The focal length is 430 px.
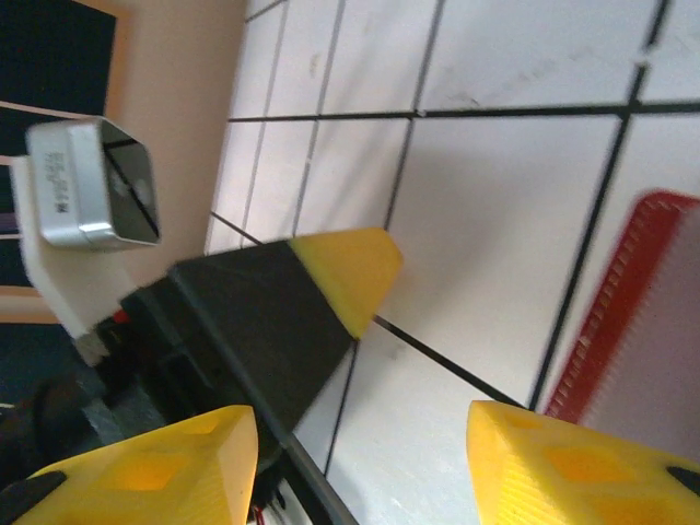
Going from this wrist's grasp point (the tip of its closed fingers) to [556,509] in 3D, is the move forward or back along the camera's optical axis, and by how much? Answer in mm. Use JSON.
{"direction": "back", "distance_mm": 39}

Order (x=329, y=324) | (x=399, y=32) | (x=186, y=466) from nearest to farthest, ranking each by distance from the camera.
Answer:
(x=186, y=466) → (x=329, y=324) → (x=399, y=32)

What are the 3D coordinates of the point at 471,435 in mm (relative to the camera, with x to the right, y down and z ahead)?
(25, 35, 89)

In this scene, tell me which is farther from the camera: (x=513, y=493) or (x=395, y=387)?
(x=395, y=387)

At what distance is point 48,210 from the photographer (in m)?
0.14

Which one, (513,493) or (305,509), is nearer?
(513,493)

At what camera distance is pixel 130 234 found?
0.517ft

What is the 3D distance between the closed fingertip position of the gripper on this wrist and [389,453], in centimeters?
11.8

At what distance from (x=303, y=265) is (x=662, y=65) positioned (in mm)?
115

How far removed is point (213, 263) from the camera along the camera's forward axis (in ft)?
0.39

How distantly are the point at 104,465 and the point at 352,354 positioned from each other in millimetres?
168

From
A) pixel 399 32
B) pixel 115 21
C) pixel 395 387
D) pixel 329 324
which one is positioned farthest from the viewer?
pixel 115 21

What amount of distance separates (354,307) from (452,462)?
0.09 metres

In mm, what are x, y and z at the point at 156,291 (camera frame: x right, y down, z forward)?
(-55, 7, 123)

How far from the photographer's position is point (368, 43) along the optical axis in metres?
0.25

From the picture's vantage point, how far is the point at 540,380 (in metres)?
0.14

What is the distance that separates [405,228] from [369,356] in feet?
0.22

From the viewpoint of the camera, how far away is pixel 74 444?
0.14 meters

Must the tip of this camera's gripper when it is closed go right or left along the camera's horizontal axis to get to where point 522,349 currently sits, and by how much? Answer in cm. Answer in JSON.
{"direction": "right", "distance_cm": 5.7}

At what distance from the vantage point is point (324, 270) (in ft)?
0.41

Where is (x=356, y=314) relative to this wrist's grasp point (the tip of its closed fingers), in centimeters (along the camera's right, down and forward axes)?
(0.0, -2.1, 3.3)

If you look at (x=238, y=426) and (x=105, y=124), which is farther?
(x=105, y=124)

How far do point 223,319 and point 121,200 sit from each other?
0.235 ft

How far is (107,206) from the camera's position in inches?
5.69

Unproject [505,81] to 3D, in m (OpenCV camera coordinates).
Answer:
(0.060, -0.071, 0.163)

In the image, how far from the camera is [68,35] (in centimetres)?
43.3

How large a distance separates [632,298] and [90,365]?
0.493 ft
